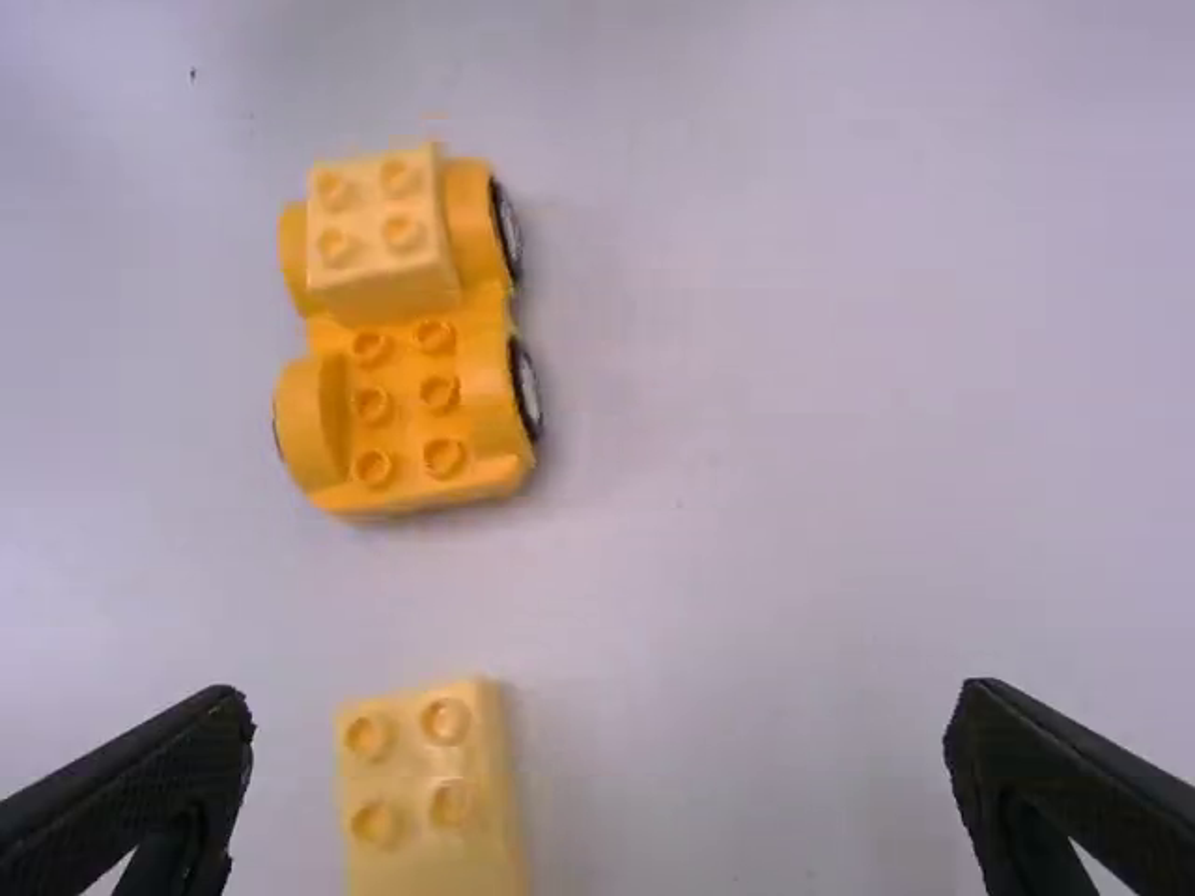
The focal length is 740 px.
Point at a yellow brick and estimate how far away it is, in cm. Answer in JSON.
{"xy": [430, 809], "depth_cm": 14.7}
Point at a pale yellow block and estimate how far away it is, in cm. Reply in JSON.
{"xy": [379, 251], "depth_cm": 17.2}
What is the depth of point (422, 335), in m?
0.182
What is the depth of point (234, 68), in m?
0.256
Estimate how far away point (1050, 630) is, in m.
0.164
